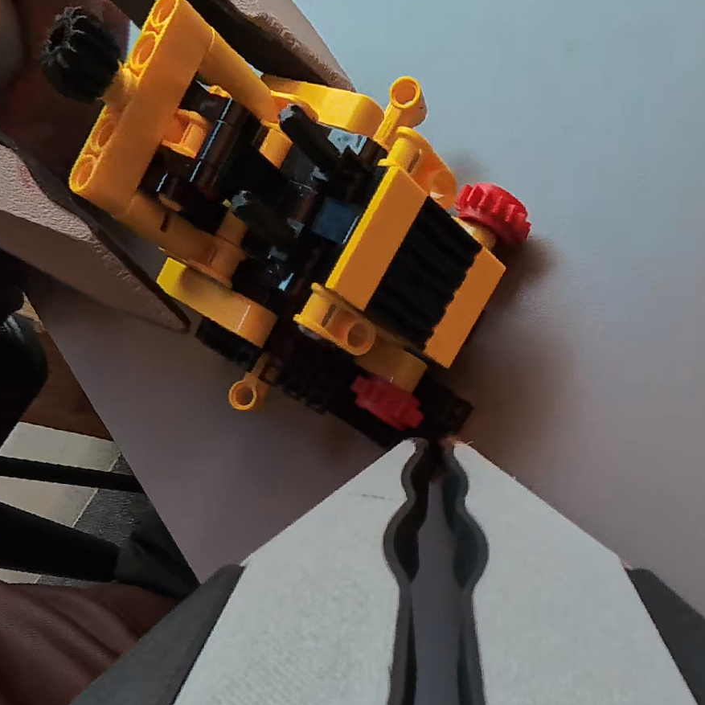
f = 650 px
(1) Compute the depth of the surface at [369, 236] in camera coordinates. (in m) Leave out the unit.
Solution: 0.124
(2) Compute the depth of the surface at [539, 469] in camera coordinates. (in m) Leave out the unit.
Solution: 0.138
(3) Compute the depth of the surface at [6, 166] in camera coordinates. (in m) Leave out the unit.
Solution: 0.159
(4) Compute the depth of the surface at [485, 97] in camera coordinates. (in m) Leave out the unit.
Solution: 0.180
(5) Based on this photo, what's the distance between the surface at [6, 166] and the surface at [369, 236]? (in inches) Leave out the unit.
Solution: 3.3
